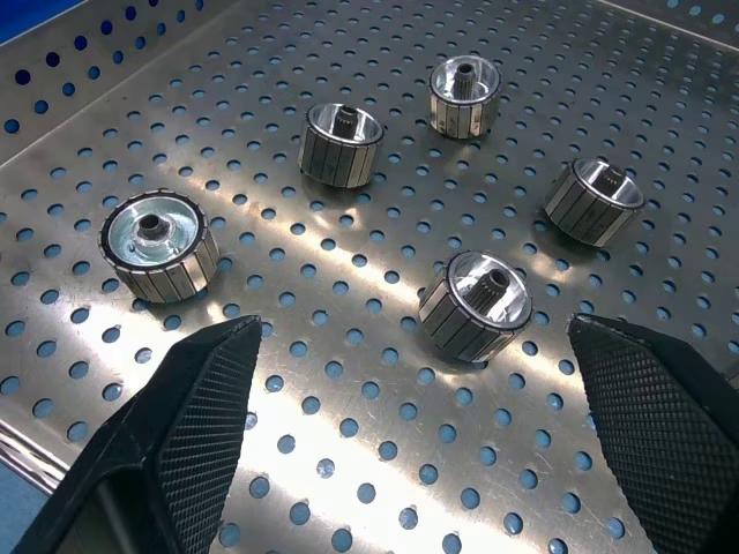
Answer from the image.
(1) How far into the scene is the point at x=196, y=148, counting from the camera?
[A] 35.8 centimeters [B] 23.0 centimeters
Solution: [B] 23.0 centimeters
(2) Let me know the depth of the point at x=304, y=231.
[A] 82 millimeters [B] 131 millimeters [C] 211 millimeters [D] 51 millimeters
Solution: [C] 211 millimeters
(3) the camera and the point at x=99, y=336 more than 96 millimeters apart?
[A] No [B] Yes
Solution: [B] Yes
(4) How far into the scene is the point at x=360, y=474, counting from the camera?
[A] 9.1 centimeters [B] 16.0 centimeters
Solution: [B] 16.0 centimeters
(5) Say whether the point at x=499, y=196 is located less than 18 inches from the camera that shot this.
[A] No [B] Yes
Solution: [B] Yes
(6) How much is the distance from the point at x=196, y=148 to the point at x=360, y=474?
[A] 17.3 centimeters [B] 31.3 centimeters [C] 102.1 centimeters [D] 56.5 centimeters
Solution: [A] 17.3 centimeters
